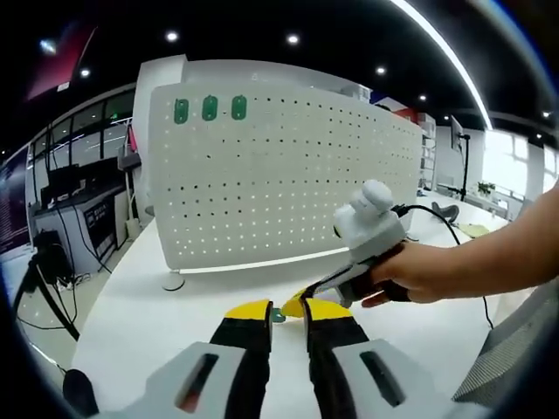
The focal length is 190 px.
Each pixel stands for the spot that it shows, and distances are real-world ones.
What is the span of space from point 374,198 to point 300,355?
0.209 metres

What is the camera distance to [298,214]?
0.376 metres

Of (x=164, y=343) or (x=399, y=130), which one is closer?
(x=164, y=343)

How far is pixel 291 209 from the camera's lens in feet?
1.206

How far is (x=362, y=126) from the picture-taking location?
358 millimetres

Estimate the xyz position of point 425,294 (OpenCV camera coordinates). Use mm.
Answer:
(147, 84, 136)

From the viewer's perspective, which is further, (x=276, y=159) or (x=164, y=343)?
(x=276, y=159)

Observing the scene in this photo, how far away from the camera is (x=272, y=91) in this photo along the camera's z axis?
280 mm

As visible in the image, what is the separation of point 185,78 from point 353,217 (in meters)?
3.038

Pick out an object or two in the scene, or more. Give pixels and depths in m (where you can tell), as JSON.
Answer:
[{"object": "small teal hook", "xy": [278, 315], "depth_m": 0.241}, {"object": "white pegboard", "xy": [279, 175], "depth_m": 0.338}, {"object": "white table", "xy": [131, 323]}, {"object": "black cable", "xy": [454, 236]}]

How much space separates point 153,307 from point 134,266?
0.546ft

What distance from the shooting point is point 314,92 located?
0.995 feet

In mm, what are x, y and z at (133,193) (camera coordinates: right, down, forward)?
(-2088, -281, 1910)

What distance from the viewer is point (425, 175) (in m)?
3.469

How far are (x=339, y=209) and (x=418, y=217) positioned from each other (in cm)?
77.0

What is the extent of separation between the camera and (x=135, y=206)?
1.983 m

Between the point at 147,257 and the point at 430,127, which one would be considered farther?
the point at 430,127

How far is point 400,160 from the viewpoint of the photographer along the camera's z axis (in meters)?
0.428
